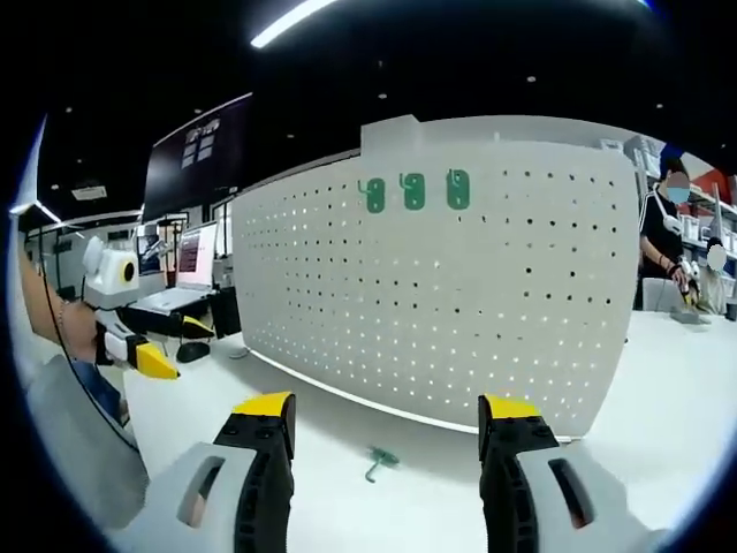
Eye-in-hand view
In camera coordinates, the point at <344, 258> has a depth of 0.334 metres.
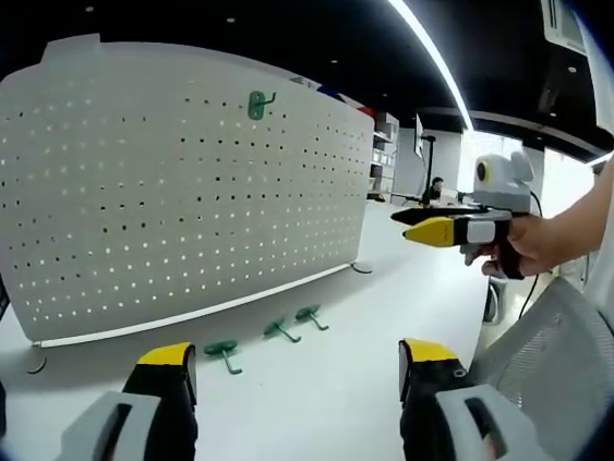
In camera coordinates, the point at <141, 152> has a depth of 0.206 metres.
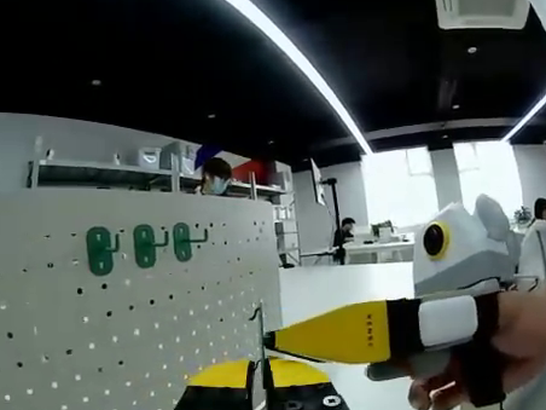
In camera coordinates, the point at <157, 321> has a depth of 0.229 metres.
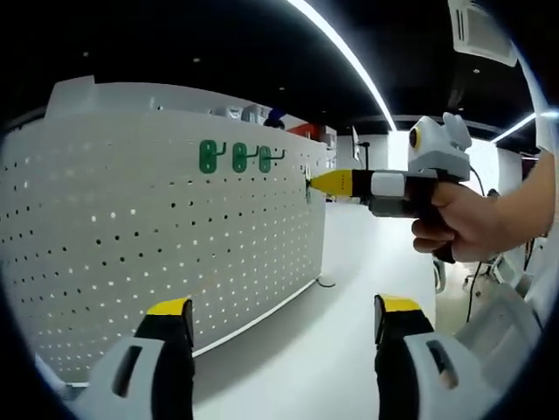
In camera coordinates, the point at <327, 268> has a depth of 0.576 metres.
